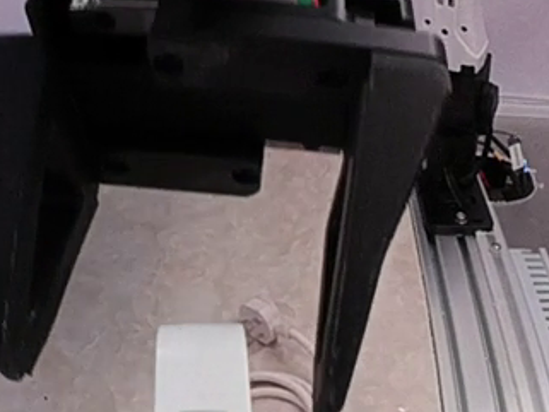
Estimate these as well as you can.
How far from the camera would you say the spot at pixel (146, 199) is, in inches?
I'd estimate 25.0 inches.
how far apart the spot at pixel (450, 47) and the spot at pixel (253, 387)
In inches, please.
Just about 13.3 inches.
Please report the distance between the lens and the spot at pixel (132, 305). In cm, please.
The spot at pixel (132, 305) sits about 50.5 centimetres away.
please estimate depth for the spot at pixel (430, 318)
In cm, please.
Approximately 48.8 centimetres.
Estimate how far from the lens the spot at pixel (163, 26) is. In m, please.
0.134 metres.
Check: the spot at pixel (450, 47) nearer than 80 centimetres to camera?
Yep
